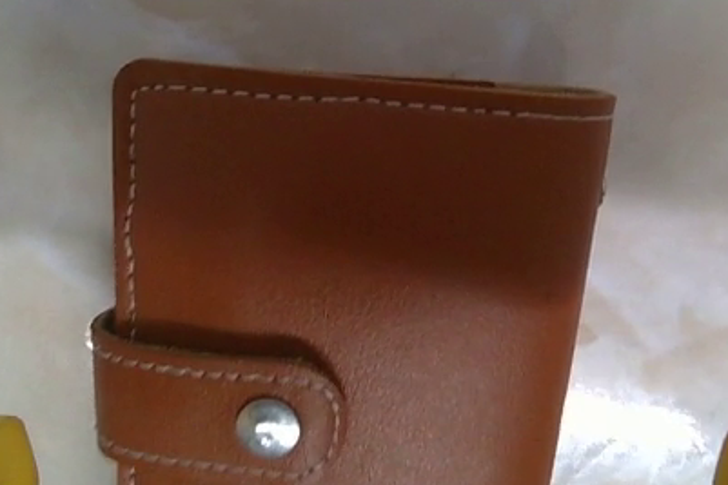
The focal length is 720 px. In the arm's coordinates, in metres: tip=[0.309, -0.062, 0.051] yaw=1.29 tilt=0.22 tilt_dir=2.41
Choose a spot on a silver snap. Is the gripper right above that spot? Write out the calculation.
Silver snap: pixel (269, 429)
Going straight down, the gripper lands at: (365, 394)
Gap right in the picture ≈ -0.014 m
Gap up in the picture ≈ -0.004 m
Picture right, in the arm's axes = (cos(yaw), sin(yaw)) = (cos(1.29), sin(1.29)) = (0.277, 0.961)
Picture up, in the arm's axes = (-sin(yaw), cos(yaw)) = (-0.961, 0.277)
Move = gap right × picture right + gap up × picture up = -0.014 × (0.277, 0.961) + (-0.004) × (-0.961, 0.277) = (0.000, -0.015) m
Goal = tip + move = (0.309, -0.062) + (0.000, -0.015) = (0.309, -0.077) m
Length of the move = √(0.000² + (-0.015)²) = 0.015 m
Lined up (within 0.02 m)? 0.015 < 0.02, so yes
